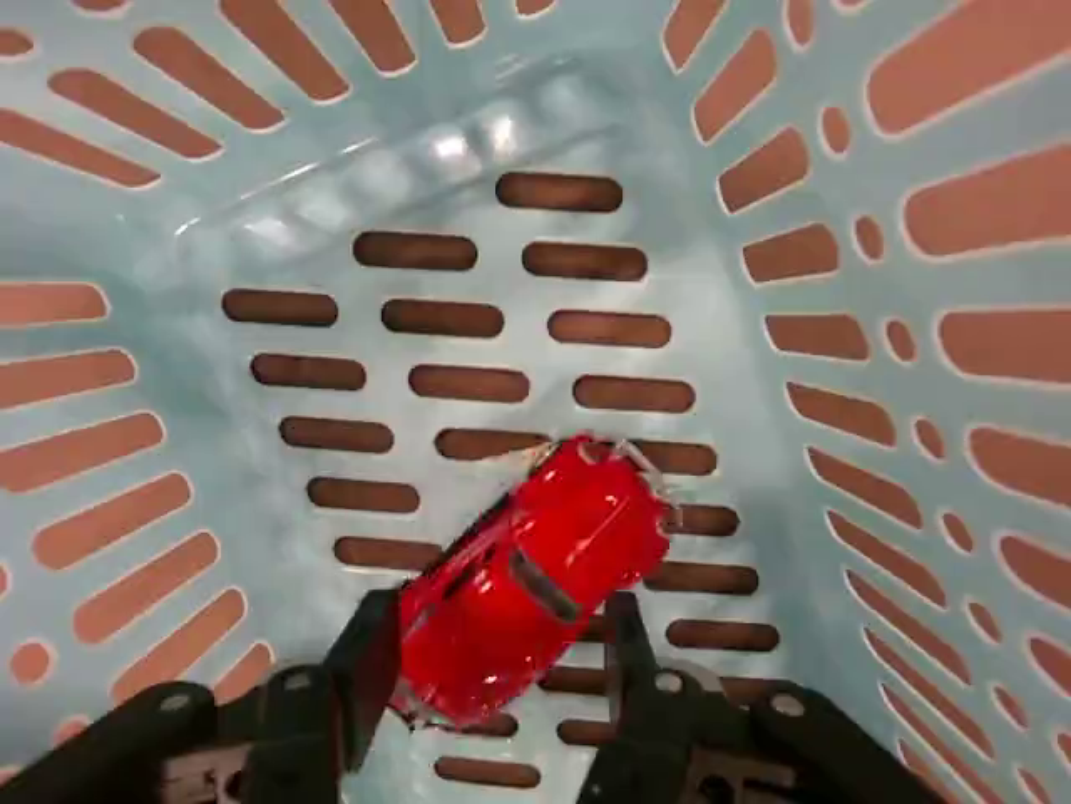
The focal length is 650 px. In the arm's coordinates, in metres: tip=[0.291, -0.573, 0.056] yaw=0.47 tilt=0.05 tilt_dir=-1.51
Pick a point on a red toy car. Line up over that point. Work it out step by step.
Red toy car: at (536, 572)
Going straight down, the gripper lands at: (509, 591)
Error right in the image ≈ 0.006 m
Error up in the image ≈ 0.005 m
Image right, in the arm's axes = (cos(yaw), sin(yaw)) = (cos(0.47), sin(0.47)) = (0.892, 0.453)
Image up, in the arm's axes = (-sin(yaw), cos(yaw)) = (-0.453, 0.892)
Move = error right * image right + error up * image up = 0.006 * (0.892, 0.453) + 0.005 * (-0.453, 0.892) = (0.003, 0.007) m
Goal = tip + move = (0.291, -0.573) + (0.003, 0.007) = (0.294, -0.566) m
Distance to move = sqrt(0.003^2 + 0.007^2) = 0.008 m
Lined up before moving (within 0.02 m)? 0.008 < 0.02, so yes
